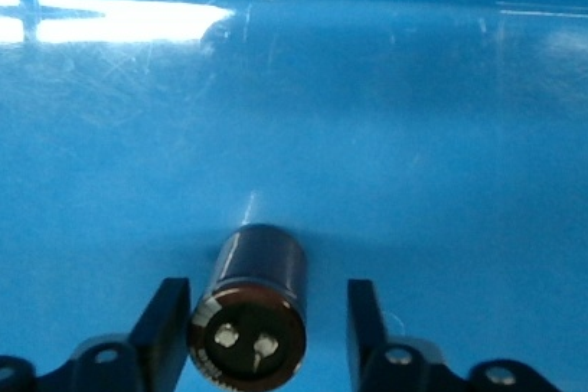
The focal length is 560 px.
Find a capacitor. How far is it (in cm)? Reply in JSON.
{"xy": [247, 327], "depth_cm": 13.7}
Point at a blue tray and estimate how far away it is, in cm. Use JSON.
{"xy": [490, 105], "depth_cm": 17.7}
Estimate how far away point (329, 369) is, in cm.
19.1
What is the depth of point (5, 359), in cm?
11.1
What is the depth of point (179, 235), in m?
0.185
